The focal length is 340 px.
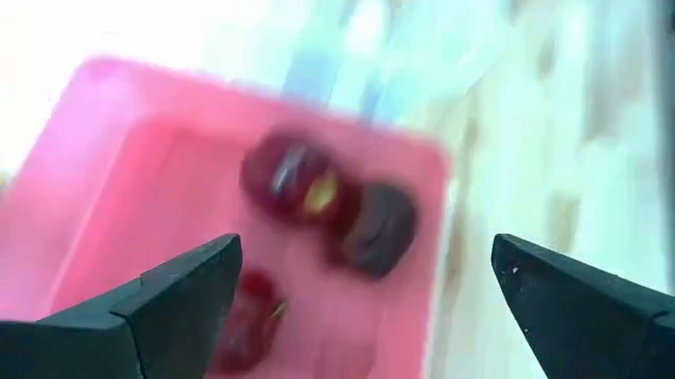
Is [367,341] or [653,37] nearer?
[367,341]

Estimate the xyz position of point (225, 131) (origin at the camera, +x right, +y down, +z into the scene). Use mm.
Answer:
(-97, -52, 288)

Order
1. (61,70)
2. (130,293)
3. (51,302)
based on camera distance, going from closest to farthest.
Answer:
(130,293), (51,302), (61,70)

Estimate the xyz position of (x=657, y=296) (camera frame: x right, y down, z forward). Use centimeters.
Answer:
(6.2, 2.0, 6.6)

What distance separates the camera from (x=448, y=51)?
13.99 inches

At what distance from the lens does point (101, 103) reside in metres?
0.24

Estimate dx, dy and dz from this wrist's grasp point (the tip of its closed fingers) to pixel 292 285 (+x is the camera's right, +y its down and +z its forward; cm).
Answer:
(-4.7, 5.4, 15.7)

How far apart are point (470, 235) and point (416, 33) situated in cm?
21.3

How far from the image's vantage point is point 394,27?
1.150ft

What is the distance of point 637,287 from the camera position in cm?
6.9

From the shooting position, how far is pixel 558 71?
375mm

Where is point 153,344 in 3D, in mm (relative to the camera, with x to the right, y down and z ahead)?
(-36, 29, 65)

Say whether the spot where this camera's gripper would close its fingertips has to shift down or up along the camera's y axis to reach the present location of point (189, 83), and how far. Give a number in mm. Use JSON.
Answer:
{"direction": "up", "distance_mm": 95}

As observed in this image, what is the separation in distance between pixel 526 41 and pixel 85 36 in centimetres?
43.8

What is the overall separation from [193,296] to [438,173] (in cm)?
26.6

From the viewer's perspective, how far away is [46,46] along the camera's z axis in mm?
283

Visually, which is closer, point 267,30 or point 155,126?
point 155,126

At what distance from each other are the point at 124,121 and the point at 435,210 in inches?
10.55

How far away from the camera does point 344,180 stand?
0.797ft

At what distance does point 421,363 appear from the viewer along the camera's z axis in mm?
268

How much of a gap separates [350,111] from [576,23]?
0.31m

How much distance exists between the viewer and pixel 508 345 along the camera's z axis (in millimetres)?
285

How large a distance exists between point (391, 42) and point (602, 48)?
0.858ft

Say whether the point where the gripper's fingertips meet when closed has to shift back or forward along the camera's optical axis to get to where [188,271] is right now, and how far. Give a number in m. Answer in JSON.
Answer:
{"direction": "back", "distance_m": 0.032}

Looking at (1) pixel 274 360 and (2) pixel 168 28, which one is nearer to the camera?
(1) pixel 274 360

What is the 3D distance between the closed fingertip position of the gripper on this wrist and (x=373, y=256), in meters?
0.14

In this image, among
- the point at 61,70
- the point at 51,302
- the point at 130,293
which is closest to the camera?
the point at 130,293
